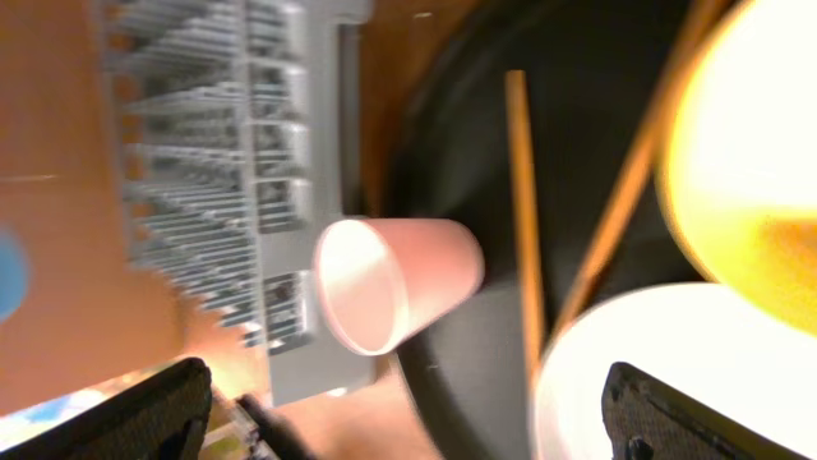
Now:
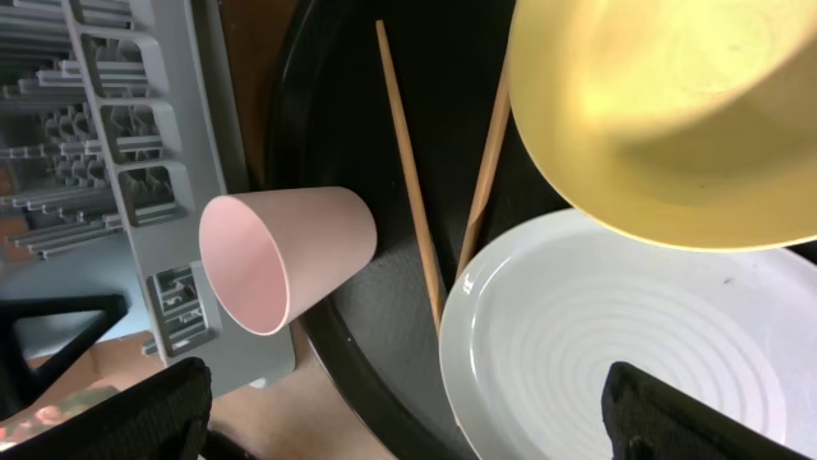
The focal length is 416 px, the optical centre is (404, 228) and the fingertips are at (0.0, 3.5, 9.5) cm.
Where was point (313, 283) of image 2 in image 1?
[418, 311]
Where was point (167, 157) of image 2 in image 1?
[297, 172]
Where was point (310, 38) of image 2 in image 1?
[444, 81]
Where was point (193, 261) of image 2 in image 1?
[302, 270]
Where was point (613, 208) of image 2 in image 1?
[754, 287]
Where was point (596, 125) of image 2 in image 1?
[753, 209]
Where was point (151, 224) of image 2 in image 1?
[273, 231]
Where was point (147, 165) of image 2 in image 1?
[280, 178]
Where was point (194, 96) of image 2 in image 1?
[328, 123]
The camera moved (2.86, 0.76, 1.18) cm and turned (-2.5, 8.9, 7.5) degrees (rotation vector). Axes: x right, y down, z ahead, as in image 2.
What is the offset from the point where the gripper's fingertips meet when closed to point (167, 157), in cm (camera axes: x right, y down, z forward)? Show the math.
Same point in image 1: (297, 172)
Lens distortion: small
Without the rotation = (297, 172) rotated by (2.5, -8.9, -7.5) degrees = (216, 170)
Disparity in x = 216 - 167 = 49 px
Pixels from centre = 216 - 404 = -188 px
Depth = (focal length × move right - pixels from centre × move ahead) / disparity = (416 × 2.86 - (-188) × 1.18) / 49 = (1189.76 - (-221.84)) / 49 = 1411.6 / 49 = 28.8 cm
Right of the camera ≈ -16.6 cm
Down from the camera ≈ -5.0 cm
From the fingertips = (right, down, depth) - fingertips = (-16.6, -5.0, 28.8) - (0.0, 3.5, 9.5) = (-16.6, -8.5, 19.3) cm
Would closing now pinch that exact spot? no
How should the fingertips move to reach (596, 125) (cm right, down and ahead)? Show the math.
Same point in image 1: (753, 209)
Lens distortion: small
Without the rotation = (753, 209) rotated by (2.5, -8.9, -7.5) degrees = (651, 157)
Disparity in x = 651 - 596 = 55 px
Pixels from centre = 651 - 404 = 247 px
Depth = (focal length × move right - pixels from centre × move ahead) / disparity = (416 × 2.86 - 247 × 1.18) / 55 = (1189.76 - 291.46) / 55 = 898.3 / 55 = 16.3 cm
Right of the camera = (x - centre x) × depth / focal length = (596 - 404) × 16.3 / 416 = 7.5 cm
Down from the camera = (y - centre y) × depth / focal length = (125 - 228) × 16.3 / 416 = -4.0 cm
From the fingertips = (right, down, depth) - fingertips = (7.5, -4.0, 16.3) - (0.0, 3.5, 9.5) = (7.5, -7.5, 6.8) cm
Would closing now pinch that exact spot? no
